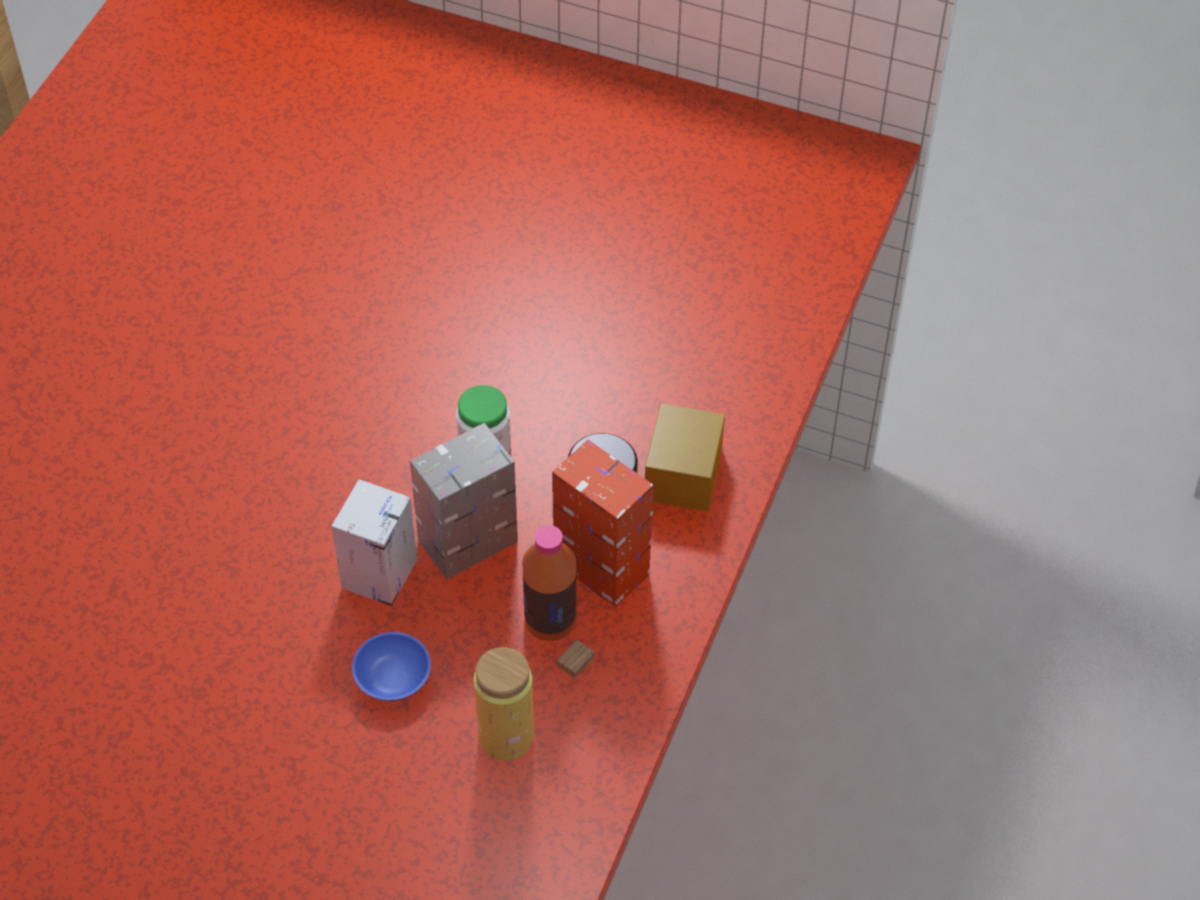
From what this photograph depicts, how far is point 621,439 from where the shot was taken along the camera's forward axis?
8.730ft

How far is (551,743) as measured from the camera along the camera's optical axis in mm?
2455

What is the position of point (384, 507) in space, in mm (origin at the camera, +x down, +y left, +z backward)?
(65, 242, -2486)

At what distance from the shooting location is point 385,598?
8.368 ft

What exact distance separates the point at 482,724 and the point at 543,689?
12.5cm

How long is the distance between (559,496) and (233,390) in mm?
505

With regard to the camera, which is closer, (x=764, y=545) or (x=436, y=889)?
(x=436, y=889)

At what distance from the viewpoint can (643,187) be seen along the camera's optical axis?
2.953 m

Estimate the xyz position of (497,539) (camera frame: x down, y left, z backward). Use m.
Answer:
(0.104, 0.120, -2.582)

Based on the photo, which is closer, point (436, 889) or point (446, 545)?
point (436, 889)

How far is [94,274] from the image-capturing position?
285.6 cm

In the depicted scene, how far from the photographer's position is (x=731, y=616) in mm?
3447

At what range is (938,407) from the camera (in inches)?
145.37

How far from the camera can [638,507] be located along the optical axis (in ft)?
8.017

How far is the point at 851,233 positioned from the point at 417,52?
0.676m

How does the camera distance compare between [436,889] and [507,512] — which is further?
[507,512]

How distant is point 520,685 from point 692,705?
1.058 meters
